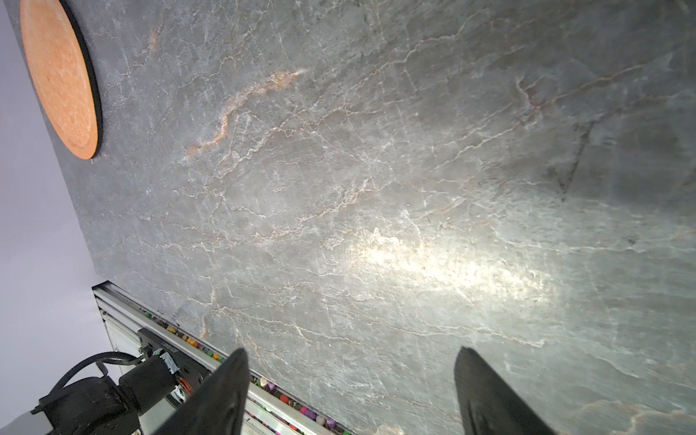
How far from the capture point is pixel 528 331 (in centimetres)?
15.5

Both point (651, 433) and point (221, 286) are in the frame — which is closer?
point (651, 433)

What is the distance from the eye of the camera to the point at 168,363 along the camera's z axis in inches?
17.96

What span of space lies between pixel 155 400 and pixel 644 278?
0.57 metres

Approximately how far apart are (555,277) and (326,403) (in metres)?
0.23

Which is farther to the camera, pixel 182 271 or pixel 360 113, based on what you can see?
pixel 182 271

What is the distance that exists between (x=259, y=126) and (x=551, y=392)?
0.819 ft

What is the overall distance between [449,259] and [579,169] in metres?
0.07

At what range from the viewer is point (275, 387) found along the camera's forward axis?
35.7 cm

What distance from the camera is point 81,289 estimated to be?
59.3 cm

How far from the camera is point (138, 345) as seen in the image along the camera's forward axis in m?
0.54

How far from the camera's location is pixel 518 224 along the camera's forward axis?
14.1 centimetres

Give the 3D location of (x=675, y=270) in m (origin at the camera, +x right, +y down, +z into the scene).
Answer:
(0.138, 0.021, 0.116)

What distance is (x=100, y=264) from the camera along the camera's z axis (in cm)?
53.9

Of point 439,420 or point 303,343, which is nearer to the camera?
point 439,420

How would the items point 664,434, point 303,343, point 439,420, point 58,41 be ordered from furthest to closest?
point 58,41, point 303,343, point 439,420, point 664,434

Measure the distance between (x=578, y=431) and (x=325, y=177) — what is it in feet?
0.67

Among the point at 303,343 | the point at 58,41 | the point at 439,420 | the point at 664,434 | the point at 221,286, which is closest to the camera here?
the point at 664,434

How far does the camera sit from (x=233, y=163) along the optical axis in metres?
0.24

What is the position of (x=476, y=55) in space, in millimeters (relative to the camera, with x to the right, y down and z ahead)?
(61, -72, 130)

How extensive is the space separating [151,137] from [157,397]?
36.2 cm

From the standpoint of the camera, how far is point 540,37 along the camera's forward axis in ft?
0.38

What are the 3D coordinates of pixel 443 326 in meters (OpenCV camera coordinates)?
(0.062, 0.066, 0.181)
